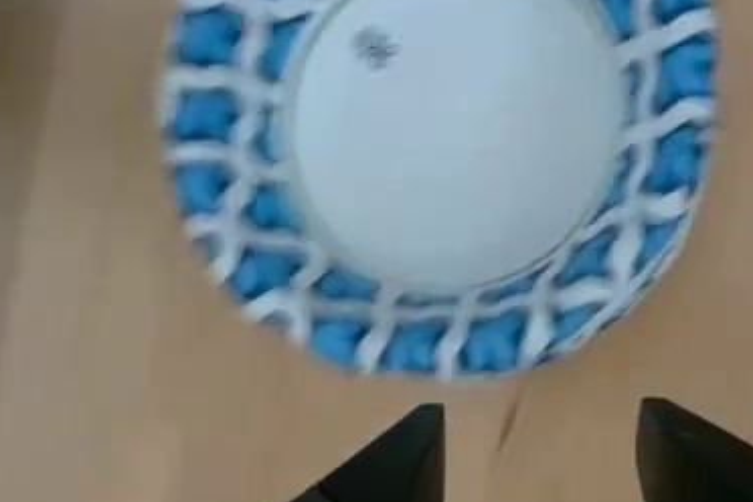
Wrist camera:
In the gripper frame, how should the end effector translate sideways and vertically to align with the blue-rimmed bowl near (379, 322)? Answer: 4.4 cm left and 2.4 cm down.
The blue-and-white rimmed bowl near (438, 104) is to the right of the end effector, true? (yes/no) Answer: No.
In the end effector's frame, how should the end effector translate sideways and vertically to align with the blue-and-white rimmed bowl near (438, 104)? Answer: 2.5 cm left and 4.7 cm up.
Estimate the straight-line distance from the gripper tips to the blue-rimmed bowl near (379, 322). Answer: 13.0 cm.
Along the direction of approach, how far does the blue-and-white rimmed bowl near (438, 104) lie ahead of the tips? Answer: 18.2 cm.
